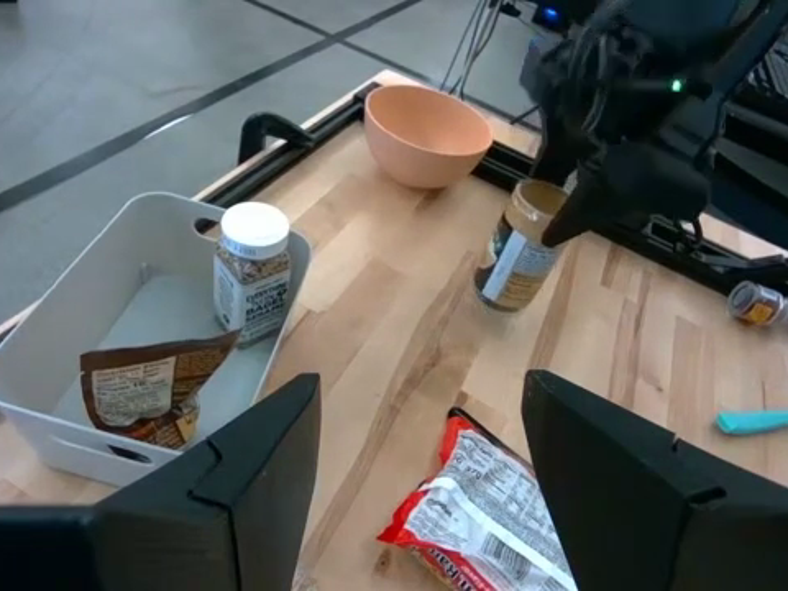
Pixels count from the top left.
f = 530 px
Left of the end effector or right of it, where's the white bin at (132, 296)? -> Looks like left.
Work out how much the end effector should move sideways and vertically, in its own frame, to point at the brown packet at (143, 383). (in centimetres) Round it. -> Go 13 centimetres to the left and 8 centimetres down.
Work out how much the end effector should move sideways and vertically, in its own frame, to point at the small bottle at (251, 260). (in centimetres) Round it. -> To center the small bottle at (251, 260) on the tool axis, the gripper moves 9 centimetres to the left and 4 centimetres down.
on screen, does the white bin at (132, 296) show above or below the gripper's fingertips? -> In the frame, the white bin at (132, 296) is above the gripper's fingertips.
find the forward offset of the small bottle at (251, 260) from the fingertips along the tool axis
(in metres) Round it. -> 0.24 metres in the pointing direction.
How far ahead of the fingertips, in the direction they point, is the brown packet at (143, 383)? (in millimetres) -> 150 millimetres or so.
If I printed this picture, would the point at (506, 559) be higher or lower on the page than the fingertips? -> The point at (506, 559) is lower in the picture.
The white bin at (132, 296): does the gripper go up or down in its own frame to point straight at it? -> To aim directly at the white bin at (132, 296), the end effector must shift, in its own frame, down.
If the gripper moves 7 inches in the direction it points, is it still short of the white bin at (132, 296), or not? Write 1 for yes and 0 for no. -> 1
